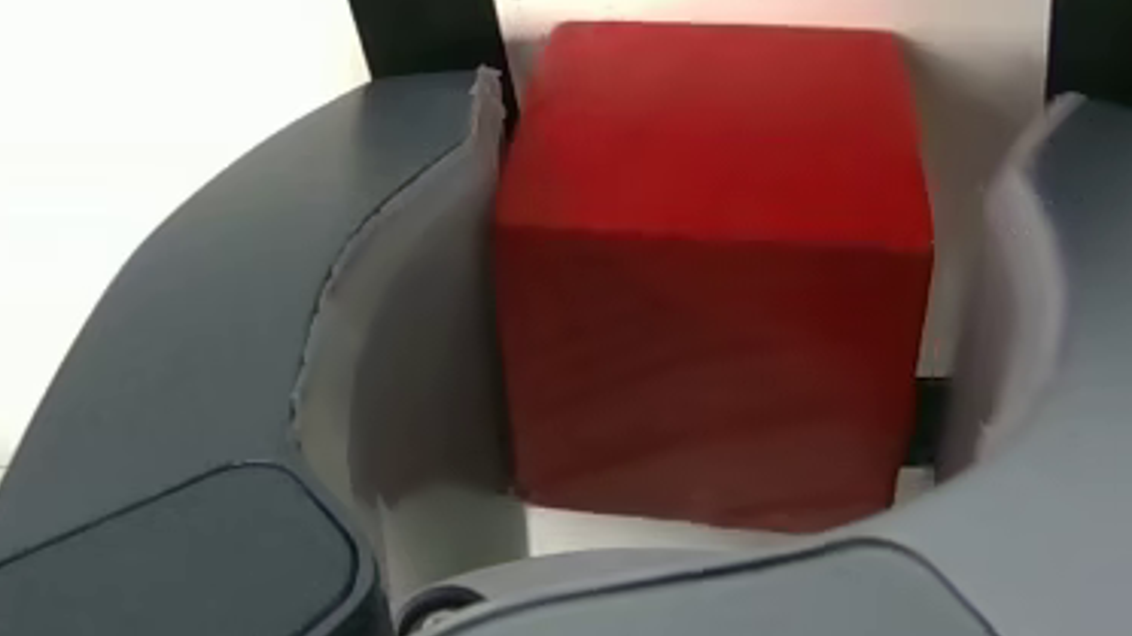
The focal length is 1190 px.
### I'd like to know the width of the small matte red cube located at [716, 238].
3.9 centimetres

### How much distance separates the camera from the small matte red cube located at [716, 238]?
10.7 centimetres

